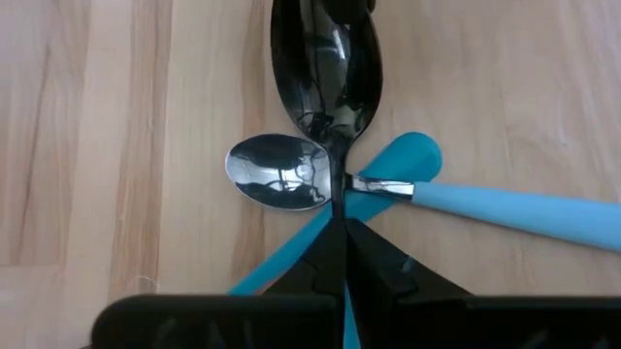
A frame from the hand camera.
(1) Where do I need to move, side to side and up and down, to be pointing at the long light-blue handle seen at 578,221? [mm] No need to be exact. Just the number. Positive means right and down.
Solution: [+77, -6]
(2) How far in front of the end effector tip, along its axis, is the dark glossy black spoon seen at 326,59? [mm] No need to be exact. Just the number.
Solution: 25
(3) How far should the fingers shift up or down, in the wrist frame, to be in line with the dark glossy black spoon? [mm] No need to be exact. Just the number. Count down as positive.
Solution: -55
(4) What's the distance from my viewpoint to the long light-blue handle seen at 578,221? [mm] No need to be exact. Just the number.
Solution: 103
